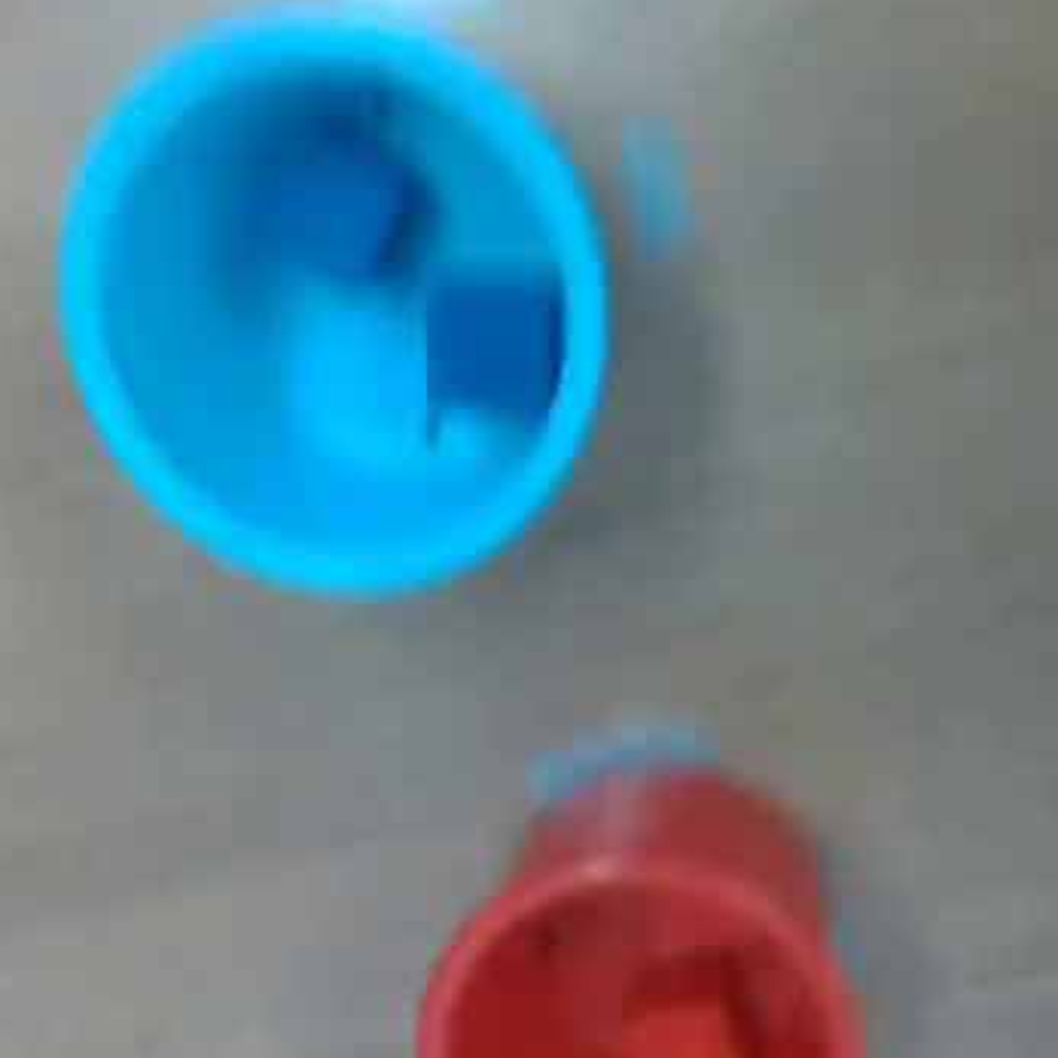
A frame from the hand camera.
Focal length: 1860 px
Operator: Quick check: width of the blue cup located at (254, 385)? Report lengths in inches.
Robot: My estimate is 4.0 in.
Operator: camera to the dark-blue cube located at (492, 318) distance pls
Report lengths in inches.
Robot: About 15.4 in.
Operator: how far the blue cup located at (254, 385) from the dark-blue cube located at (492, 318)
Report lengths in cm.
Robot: It's about 5.3 cm.
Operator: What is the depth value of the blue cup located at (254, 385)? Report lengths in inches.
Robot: Close to 15.7 in.
